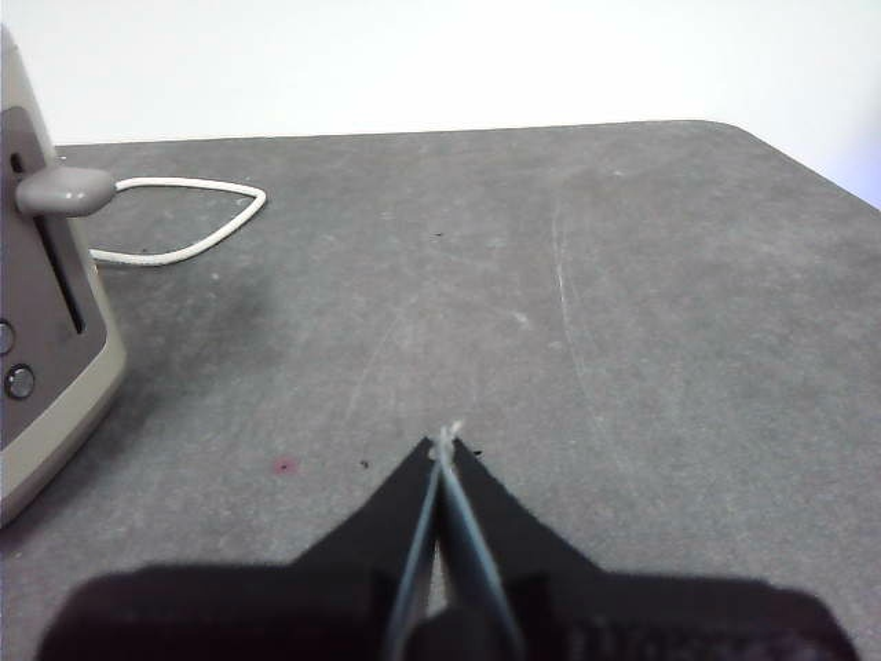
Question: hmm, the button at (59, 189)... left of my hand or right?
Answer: left

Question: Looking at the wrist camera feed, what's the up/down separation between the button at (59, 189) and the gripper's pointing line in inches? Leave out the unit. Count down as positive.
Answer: -1.4

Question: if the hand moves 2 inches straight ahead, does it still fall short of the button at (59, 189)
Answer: yes

